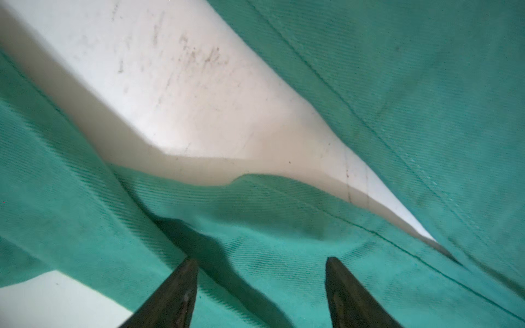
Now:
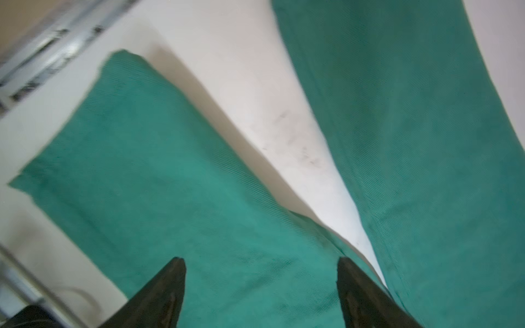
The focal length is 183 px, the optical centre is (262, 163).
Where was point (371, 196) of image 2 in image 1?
[340, 75]
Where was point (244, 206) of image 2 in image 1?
[116, 174]
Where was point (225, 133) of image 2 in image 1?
[54, 70]
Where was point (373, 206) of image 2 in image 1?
[350, 94]
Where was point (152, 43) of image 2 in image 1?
out of view
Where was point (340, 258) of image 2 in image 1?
on the gripper
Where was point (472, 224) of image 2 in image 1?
out of view
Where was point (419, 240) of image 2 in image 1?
[475, 127]
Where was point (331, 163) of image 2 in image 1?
[241, 45]
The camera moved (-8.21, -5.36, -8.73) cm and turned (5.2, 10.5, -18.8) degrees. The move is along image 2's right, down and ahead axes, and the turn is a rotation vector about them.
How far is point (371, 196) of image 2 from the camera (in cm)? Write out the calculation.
In image 1: (340, 75)
Lens distortion: small, but non-square pixels can throw off triangulation
Estimated depth ≈ 19.2 cm
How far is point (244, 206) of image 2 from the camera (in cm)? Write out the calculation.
In image 1: (116, 174)
Lens distortion: small
With the camera's turn undone = (116, 174) rotated by (-5.2, -10.5, 18.8) degrees = (54, 131)
Disparity in x = 54 − 244 = -190 px
Pixels from centre = 54 − 262 = -208 px
Depth = (focal length × move right − pixels from centre × move ahead) / disparity = (183 × (-8.21) − (-208) × (-8.73)) / (-190) = (-1502.43 − 1815.84) / (-190) = -3318.27 / (-190) = 17.5 cm
